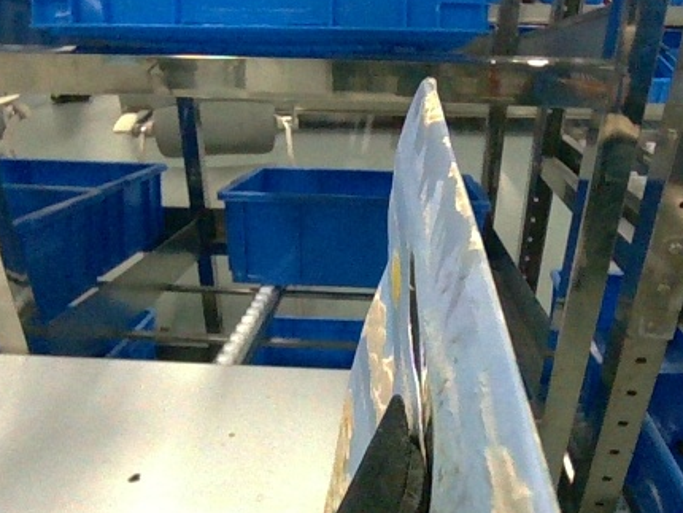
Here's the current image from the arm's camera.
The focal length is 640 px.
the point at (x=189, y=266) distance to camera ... 1357 millimeters
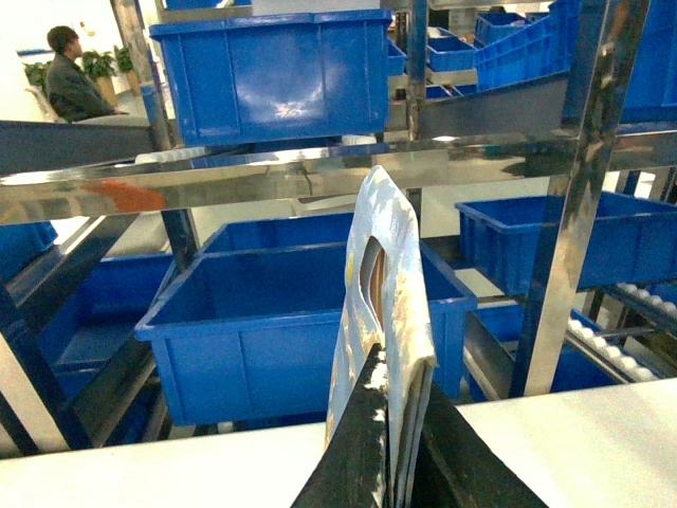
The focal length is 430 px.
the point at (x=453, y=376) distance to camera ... 626 millimeters
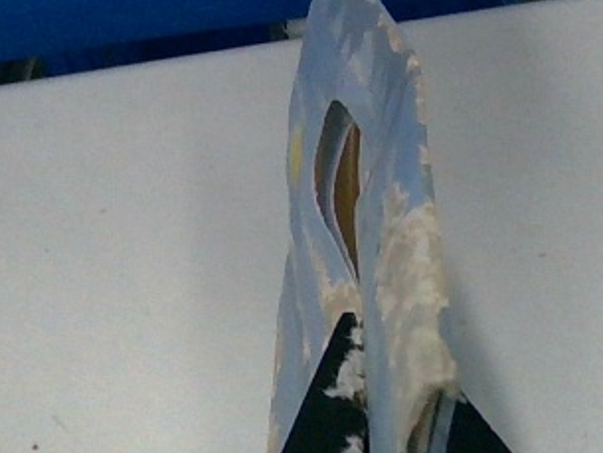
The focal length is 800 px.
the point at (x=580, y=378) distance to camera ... 255 millimeters
